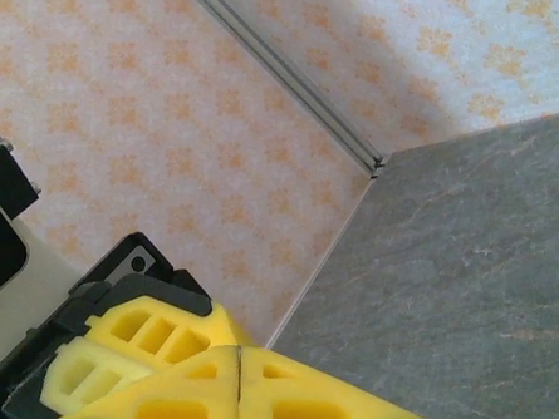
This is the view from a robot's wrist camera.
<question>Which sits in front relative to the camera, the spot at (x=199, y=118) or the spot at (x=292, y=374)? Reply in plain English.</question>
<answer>The nearer one is the spot at (x=292, y=374).</answer>
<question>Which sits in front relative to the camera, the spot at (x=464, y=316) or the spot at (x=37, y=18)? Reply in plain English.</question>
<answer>The nearer one is the spot at (x=464, y=316).</answer>
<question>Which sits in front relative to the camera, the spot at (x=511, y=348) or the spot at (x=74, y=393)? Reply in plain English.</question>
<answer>The nearer one is the spot at (x=74, y=393).</answer>
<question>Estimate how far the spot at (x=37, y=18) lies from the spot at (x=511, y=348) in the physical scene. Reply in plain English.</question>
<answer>Looks like 75.9 centimetres.</answer>
